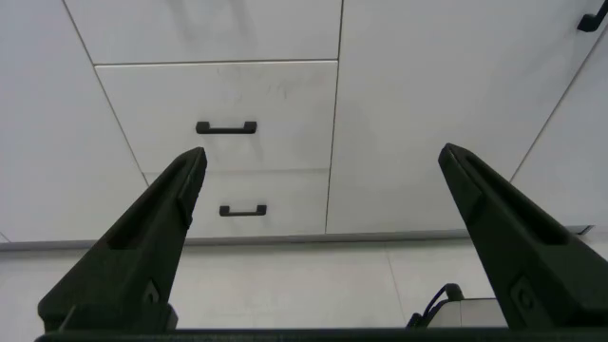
Input: Is the point at column 151, row 66 more remote from the camera than the point at column 43, row 255? Write 1 for yes and 0 for no.
Output: 0
Input: If I'm looking through this camera, how far away is the point at column 335, row 272? Round it. Use a full sentence.
Output: The point at column 335, row 272 lies at roughly 80 cm from the camera.
Input: Measure the straight-line distance from the point at column 151, row 66 to the point at column 21, row 203. Round it. Use a full sentence.
Output: The distance separating the point at column 151, row 66 and the point at column 21, row 203 is roughly 45 cm.
Input: what depth is the point at column 537, row 57 at
Round it. Use a full sentence.
Output: The distance between the lens and the point at column 537, row 57 is 49 cm.
Input: As seen in the photo, which lies farther from the camera: the point at column 21, row 203 or the point at column 523, row 233? Use a full sentence.
Output: Between the point at column 523, row 233 and the point at column 21, row 203, the one that lies farther from the camera is the point at column 21, row 203.
